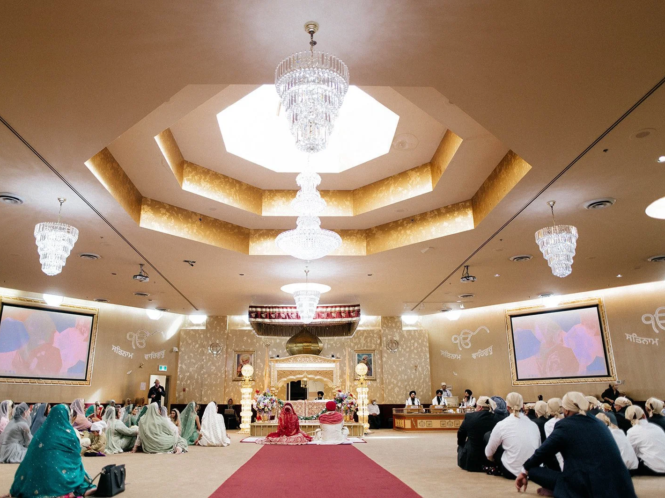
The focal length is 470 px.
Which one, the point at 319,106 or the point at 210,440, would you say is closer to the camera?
the point at 319,106

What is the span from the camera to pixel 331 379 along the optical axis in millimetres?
18431

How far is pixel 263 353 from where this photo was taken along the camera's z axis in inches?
726

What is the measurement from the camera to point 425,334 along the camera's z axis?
1919cm

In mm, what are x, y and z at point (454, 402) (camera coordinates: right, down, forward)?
(4329, 5484, 16924)

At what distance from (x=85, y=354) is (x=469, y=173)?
45.2ft

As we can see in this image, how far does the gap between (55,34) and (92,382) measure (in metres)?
14.1

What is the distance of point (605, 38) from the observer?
4449 mm

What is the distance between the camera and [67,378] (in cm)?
1482

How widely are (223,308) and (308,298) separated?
657 centimetres

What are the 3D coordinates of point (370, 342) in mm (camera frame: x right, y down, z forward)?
(1496, 3766, 18906)

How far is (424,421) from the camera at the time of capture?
52.3 feet

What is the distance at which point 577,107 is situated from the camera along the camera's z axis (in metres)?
5.48

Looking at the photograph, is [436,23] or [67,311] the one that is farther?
[67,311]

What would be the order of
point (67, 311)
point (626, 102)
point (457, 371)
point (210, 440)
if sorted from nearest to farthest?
point (626, 102) → point (210, 440) → point (67, 311) → point (457, 371)

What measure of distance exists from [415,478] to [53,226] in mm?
6442

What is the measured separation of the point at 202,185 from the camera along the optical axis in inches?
349

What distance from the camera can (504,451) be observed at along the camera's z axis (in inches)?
242

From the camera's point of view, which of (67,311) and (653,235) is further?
(67,311)

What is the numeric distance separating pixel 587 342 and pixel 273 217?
11344 millimetres

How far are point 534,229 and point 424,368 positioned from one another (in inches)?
427

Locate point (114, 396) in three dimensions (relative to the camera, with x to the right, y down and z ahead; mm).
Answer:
(-7568, 5134, 16093)

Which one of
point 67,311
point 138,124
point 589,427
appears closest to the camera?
point 589,427
